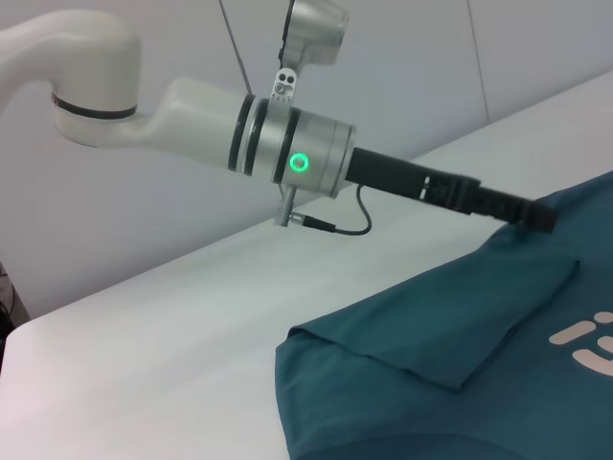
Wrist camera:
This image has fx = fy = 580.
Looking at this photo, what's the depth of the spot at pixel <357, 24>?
0.870 m.
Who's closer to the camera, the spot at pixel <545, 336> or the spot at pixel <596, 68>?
The spot at pixel <545, 336>.
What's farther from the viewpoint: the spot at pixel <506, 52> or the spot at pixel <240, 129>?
The spot at pixel <506, 52>.
